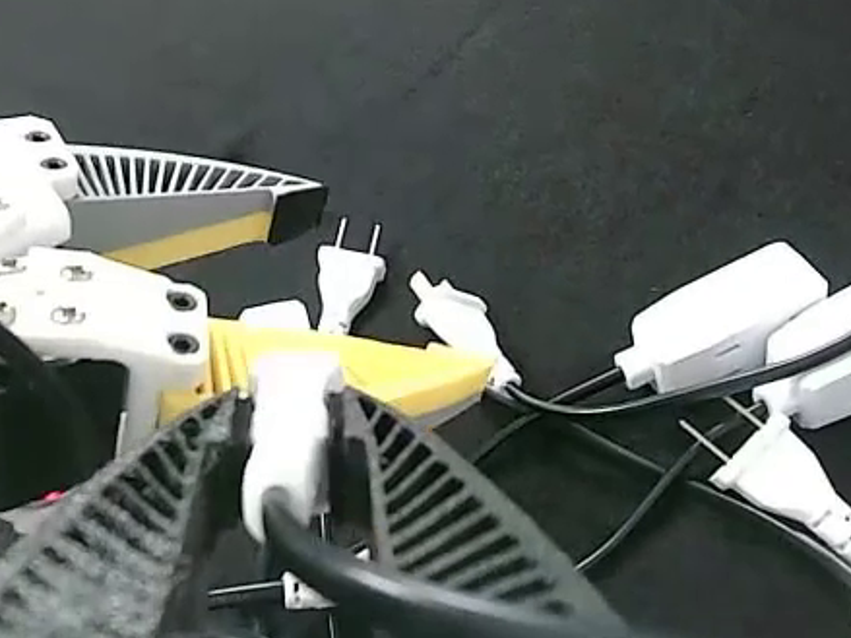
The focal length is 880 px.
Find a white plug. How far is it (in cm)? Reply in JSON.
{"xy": [349, 274], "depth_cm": 29.8}
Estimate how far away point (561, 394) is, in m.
0.25
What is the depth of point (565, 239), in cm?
28.5
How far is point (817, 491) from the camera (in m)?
0.22
